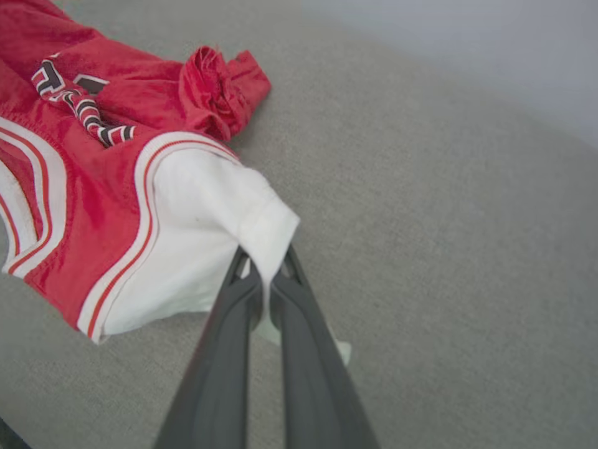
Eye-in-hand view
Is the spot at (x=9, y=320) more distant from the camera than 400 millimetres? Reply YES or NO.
NO
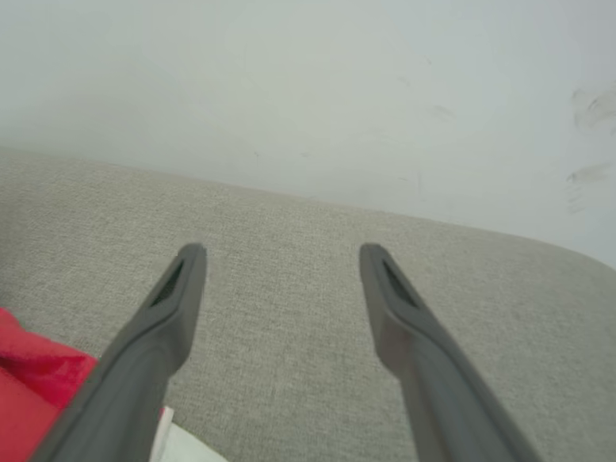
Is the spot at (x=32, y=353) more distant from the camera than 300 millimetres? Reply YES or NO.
NO
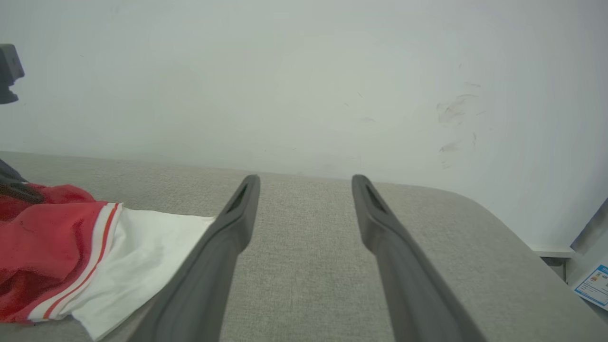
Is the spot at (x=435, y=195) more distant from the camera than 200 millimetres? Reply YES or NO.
YES
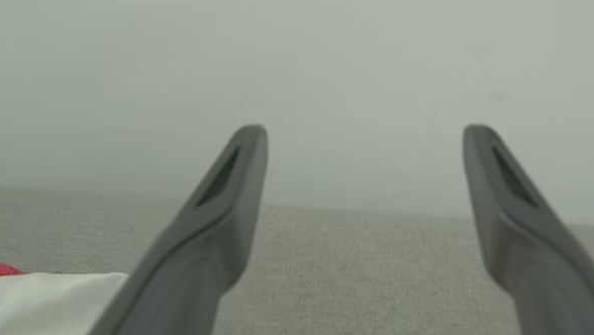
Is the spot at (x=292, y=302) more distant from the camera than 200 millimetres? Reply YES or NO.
YES
